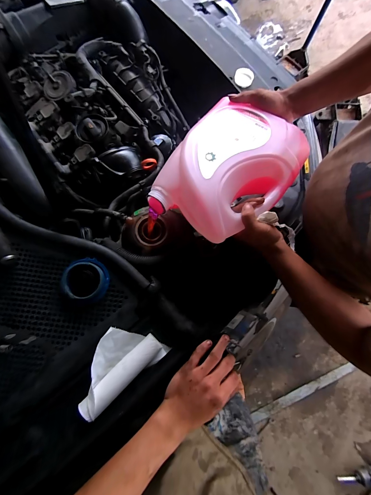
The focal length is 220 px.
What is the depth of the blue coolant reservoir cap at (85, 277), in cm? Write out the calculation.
Opposite edges: (60, 280), (110, 280)
Physical size: about 8.7 cm
Size in the image = 110 - 60 = 50 px
Depth = focal length * physical size / size in the image = 220 * 8.7 / 50 = 38.3 cm
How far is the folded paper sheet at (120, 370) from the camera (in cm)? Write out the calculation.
Opposite edges: (78, 411), (157, 339)
Physical size: about 19.0 cm
Size in the image = sqrt((157 - 78)^2 + (411 - 339)^2) = 107 px
Depth = focal length * physical size / size in the image = 220 * 19.0 / 107 = 39.1 cm
